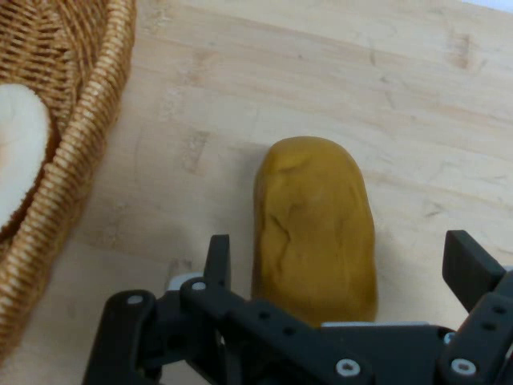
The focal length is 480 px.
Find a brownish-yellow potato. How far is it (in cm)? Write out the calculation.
Position in the image: (315, 228)
Edges: (254, 231), (374, 231)
Size in pixels = 374 - 254 = 120 px
Actual size: about 4.6 cm
Depth = focal length * actual size / size in pixels = 480 * 4.6 / 120 = 18.4 cm
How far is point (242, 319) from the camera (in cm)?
11.4
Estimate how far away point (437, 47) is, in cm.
26.7
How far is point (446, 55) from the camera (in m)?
0.266
